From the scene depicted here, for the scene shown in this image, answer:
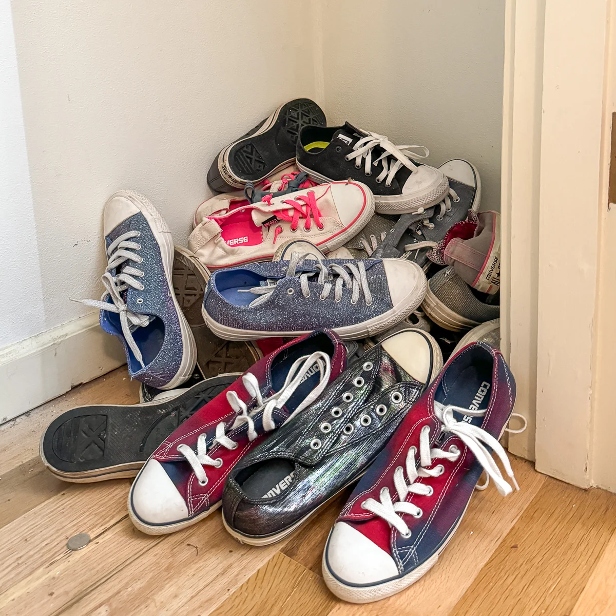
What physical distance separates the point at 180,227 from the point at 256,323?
0.41m

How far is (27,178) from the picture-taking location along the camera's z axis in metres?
1.06

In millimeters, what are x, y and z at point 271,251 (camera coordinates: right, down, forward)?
(-74, -114, 1222)

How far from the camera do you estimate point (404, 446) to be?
820 mm

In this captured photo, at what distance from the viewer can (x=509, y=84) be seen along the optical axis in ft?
2.53

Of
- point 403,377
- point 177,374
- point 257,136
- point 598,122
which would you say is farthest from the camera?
point 257,136

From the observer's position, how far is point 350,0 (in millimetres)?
1364

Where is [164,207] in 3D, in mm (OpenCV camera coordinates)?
(-305, -215, 1281)

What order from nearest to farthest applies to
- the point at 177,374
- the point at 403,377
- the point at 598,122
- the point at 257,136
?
the point at 598,122 → the point at 403,377 → the point at 177,374 → the point at 257,136

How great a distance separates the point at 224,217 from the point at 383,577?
0.78m

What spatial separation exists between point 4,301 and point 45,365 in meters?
0.15

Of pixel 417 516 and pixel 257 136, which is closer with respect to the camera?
pixel 417 516

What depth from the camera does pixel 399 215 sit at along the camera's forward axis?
1.25 meters

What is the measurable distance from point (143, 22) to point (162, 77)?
10 centimetres

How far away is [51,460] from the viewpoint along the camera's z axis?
91 centimetres

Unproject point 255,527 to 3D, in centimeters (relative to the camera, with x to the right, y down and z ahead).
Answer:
(-7, 28, 78)

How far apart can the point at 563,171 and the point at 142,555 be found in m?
0.74

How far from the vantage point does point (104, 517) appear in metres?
0.89

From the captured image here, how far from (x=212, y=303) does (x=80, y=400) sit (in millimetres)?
363

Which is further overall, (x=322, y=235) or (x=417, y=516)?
(x=322, y=235)

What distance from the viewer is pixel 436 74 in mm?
1309

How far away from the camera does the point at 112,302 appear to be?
1150mm

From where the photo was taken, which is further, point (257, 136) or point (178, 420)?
point (257, 136)
